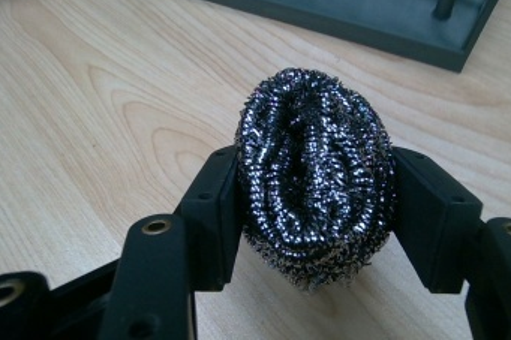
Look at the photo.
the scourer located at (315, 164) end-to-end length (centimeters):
6.1
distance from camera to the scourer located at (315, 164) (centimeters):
8.8
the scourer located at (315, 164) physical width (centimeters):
4.2
